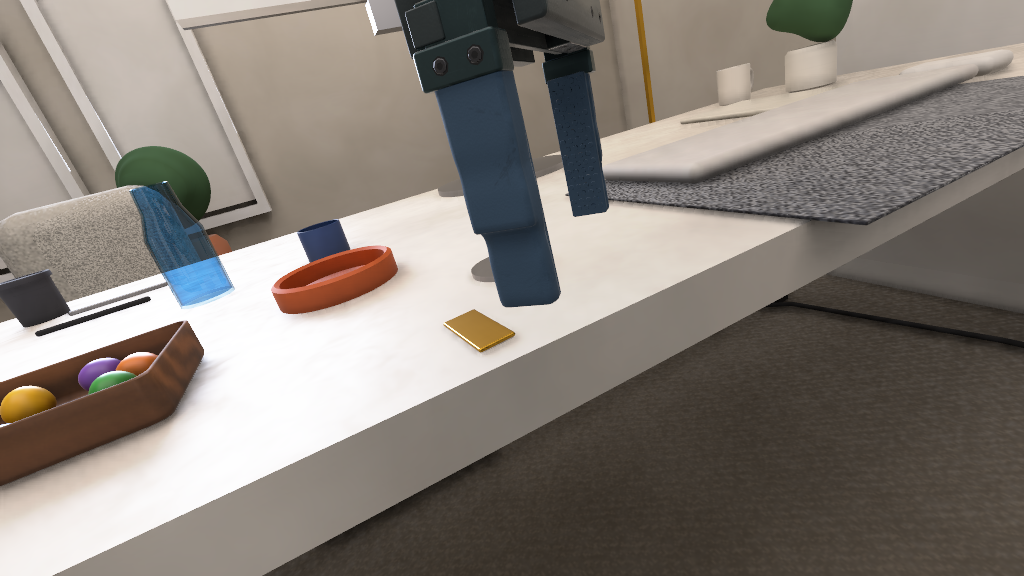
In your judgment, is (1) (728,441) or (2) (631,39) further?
(2) (631,39)

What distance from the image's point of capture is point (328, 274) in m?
0.522

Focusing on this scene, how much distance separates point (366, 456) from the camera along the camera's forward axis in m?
0.225

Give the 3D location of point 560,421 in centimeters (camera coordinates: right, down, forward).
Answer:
(14.5, 39.8, 132.5)

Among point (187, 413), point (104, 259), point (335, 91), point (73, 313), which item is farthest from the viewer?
point (335, 91)

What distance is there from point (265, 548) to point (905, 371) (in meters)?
1.509

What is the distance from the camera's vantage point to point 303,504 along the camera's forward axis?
217 mm

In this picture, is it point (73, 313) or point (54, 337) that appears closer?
point (54, 337)

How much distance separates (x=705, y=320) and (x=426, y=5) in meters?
0.263

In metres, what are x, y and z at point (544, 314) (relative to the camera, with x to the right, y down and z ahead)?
(0.021, 0.017, 0.292)

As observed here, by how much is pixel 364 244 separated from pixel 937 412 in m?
1.315

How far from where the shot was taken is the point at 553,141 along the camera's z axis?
235.6 centimetres

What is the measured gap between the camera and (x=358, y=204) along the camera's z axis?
2024 millimetres

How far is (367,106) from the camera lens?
194.5 cm

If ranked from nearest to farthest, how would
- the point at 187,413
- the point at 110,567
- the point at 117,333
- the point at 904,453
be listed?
the point at 110,567 < the point at 187,413 < the point at 117,333 < the point at 904,453

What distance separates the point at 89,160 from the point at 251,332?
1.832 m

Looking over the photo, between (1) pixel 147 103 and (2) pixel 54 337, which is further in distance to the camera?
(1) pixel 147 103

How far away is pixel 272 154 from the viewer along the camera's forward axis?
6.033 feet

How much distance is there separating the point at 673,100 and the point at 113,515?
241.2cm

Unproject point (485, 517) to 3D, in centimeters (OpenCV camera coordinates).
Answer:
(-6.4, 55.3, 107.0)

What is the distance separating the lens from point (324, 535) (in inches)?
8.87

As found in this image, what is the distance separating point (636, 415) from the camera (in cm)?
126.9

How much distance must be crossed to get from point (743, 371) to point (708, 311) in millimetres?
1192
